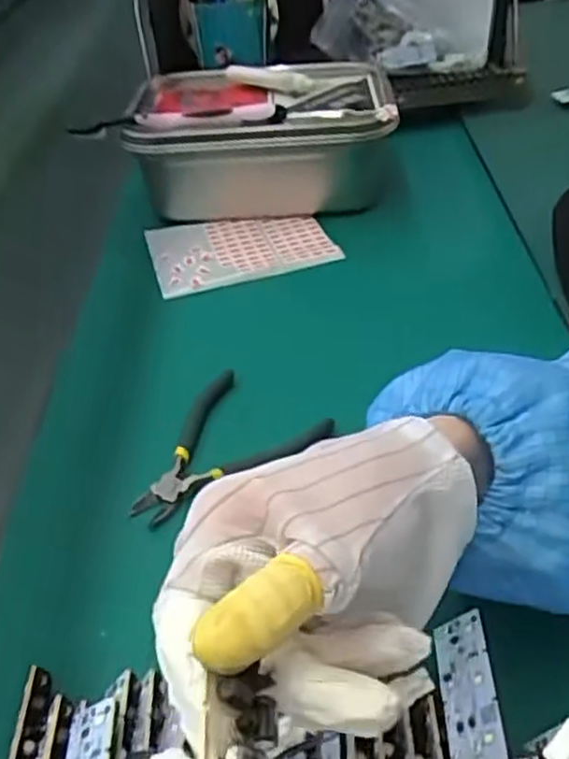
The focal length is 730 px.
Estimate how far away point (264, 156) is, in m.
0.631
